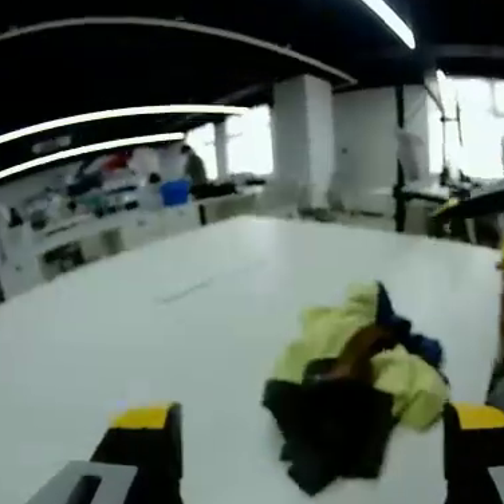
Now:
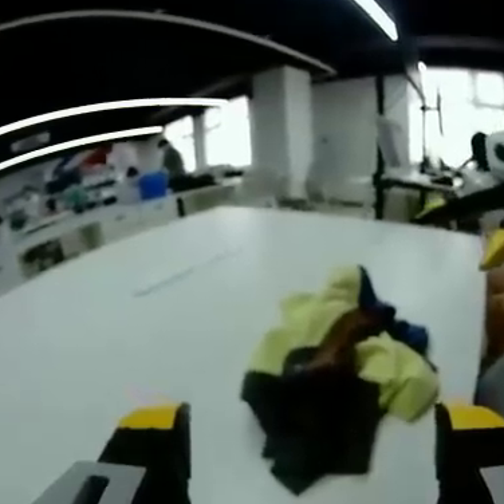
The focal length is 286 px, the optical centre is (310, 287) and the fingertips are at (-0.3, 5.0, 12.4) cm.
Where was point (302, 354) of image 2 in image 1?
[321, 365]
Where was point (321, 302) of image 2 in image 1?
[339, 316]
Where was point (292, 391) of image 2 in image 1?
[311, 399]
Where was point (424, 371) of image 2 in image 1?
[436, 384]
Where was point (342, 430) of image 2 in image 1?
[356, 437]
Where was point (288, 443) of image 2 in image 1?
[306, 447]
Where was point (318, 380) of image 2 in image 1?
[335, 389]
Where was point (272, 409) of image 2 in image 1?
[292, 416]
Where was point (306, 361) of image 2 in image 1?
[325, 371]
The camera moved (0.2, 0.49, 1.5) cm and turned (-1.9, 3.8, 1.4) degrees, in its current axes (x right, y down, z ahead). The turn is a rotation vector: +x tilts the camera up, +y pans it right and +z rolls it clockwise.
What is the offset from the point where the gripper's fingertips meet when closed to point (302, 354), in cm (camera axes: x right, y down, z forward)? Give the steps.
Match in image 1: (321, 365)
Lens distortion: small
With the camera's turn undone = (321, 365) rotated by (1.9, -3.8, -1.4) degrees = (304, 355)
Shift in x = 304 − 302 = 2 px, too small to triangulate
Estimated depth ≈ 23.5 cm
Right of the camera = (x − centre x) × depth ÷ focal length = (302 − 310) × 23.5 ÷ 286 = -0.7 cm
Down from the camera = (y − centre y) × depth ÷ focal length = (354 − 287) × 23.5 ÷ 286 = 5.5 cm
Offset = (right, down, depth) − fingertips = (-0.7, 5.5, 23.5) − (-0.3, 5.0, 12.4) = (-0.4, 0.5, 11.1) cm
Between the fingers? no
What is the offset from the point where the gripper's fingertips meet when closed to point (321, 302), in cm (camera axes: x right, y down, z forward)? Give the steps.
Match in image 1: (339, 316)
Lens distortion: small
With the camera's turn undone = (339, 316) rotated by (1.9, -3.8, -1.4) degrees = (320, 306)
Shift in y = 306 − 302 = 4 px, too small to triangulate
Estimated depth ≈ 28.3 cm
Right of the camera = (x − centre x) × depth ÷ focal length = (321 − 310) × 28.3 ÷ 286 = 1.1 cm
Down from the camera = (y − centre y) × depth ÷ focal length = (302 − 287) × 28.3 ÷ 286 = 1.5 cm
Offset = (right, down, depth) − fingertips = (1.1, 1.5, 28.3) − (-0.3, 5.0, 12.4) = (1.4, -3.5, 15.9) cm
Between the fingers? no
